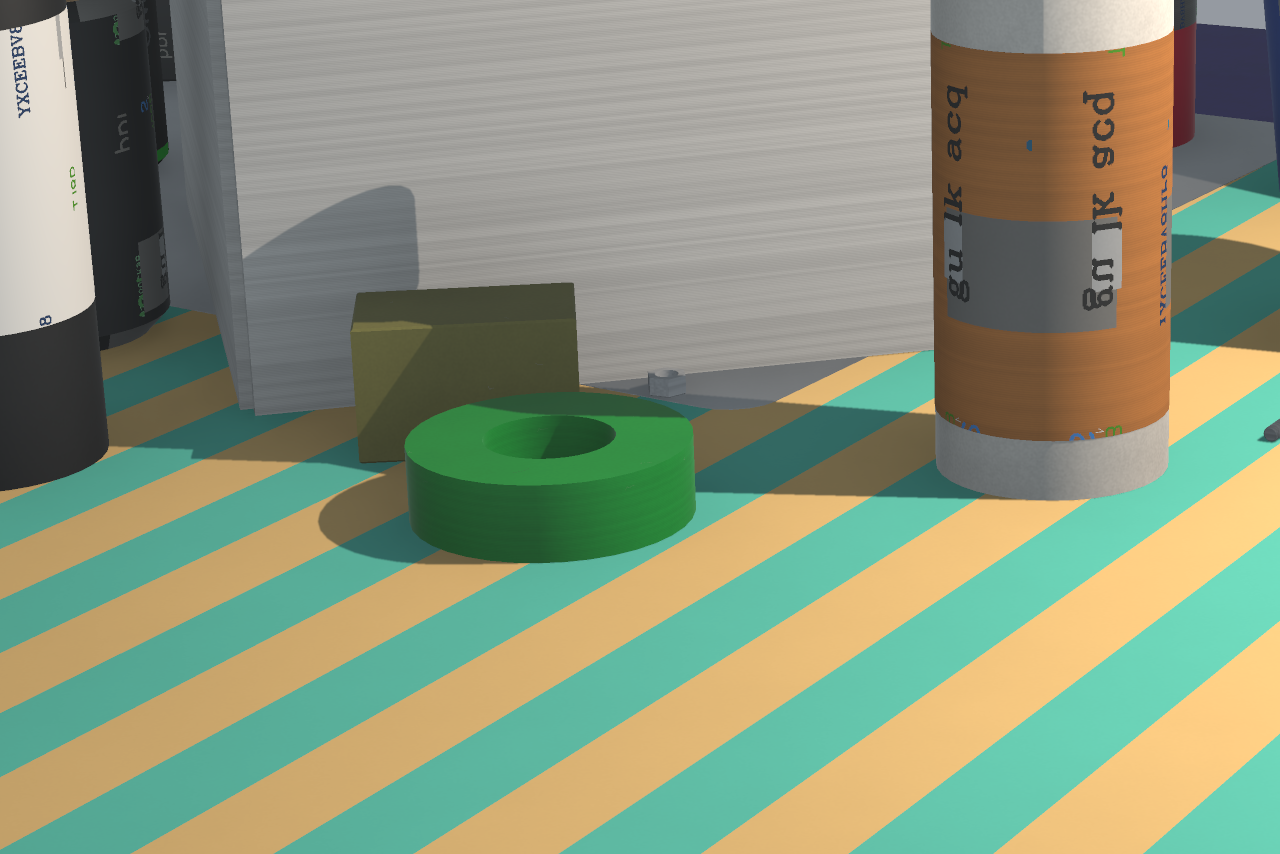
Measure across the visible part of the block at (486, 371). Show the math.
Actual span ≈ 5.6 cm
Opposite edges: (353, 378), (578, 367)
Span in pixels = √((578 - 353)² + (378 - 367)²) = 225 px
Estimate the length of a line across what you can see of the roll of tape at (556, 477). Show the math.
Actual span ≈ 6.7 cm
Opposite edges: (407, 486), (694, 469)
Span in pixels = √((694 - 407)² + (486 - 469)²) = 288 px
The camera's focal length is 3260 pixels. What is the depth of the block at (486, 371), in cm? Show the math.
Depth = focal length · actual span / span in pixels = 3260 · 5.6 / 225 = 81.1 cm
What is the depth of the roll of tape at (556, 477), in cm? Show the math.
Depth = focal length · actual span / span in pixels = 3260 · 6.7 / 288 = 75.8 cm
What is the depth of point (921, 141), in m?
0.874
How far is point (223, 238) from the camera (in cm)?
86.5
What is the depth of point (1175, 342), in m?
0.891
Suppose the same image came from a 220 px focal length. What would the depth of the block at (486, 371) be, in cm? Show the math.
Depth = focal length · actual span / span in pixels = 220 · 5.6 / 225 = 5.5 cm
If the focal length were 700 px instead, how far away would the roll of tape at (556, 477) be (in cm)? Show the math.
Depth = focal length · actual span / span in pixels = 700 · 6.7 / 288 = 16.3 cm
